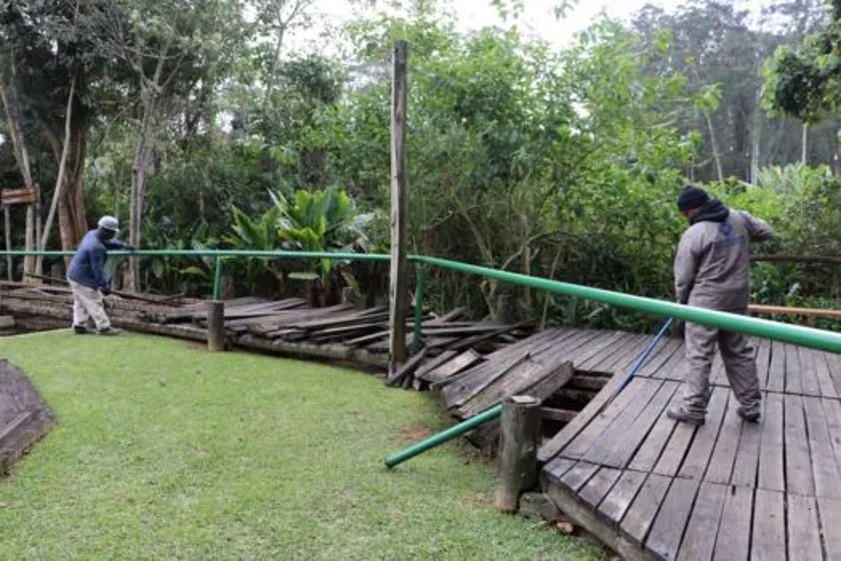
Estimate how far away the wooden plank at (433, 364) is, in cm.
551.0
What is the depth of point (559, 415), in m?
4.457
